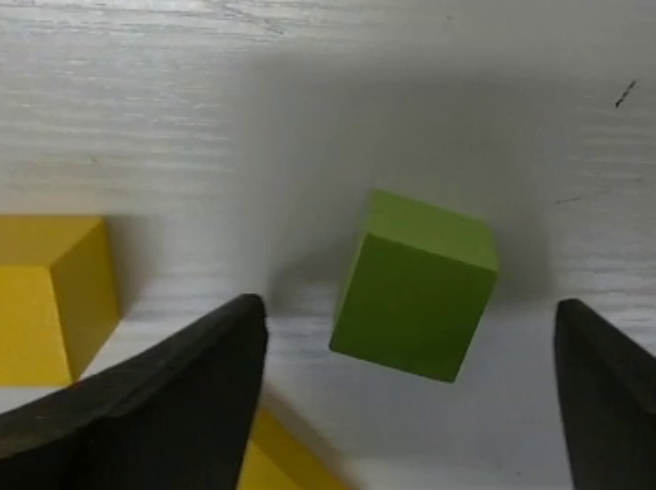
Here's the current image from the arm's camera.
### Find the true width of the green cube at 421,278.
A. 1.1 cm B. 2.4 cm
B.

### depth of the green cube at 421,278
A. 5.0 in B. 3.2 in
A.

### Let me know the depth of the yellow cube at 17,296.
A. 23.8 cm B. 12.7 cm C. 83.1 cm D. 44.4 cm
B.

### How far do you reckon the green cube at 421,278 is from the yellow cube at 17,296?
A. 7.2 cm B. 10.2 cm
A.

